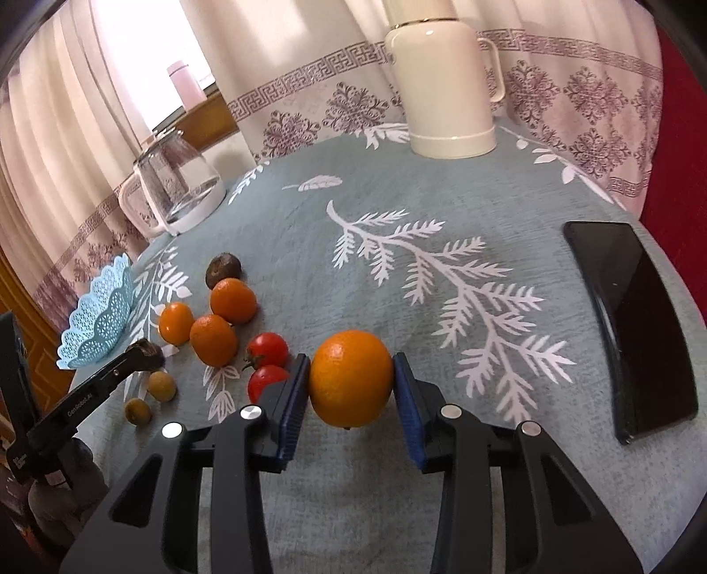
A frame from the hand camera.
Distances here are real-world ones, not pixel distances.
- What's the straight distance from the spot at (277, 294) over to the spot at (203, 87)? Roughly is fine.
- 29 inches
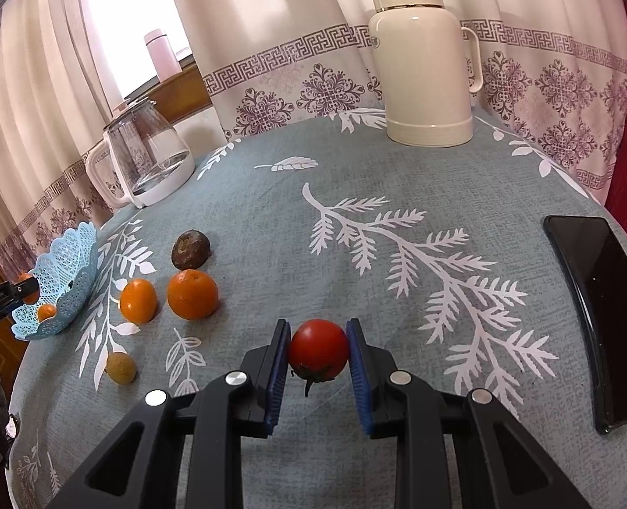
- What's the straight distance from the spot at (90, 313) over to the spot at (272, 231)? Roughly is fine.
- 10 inches
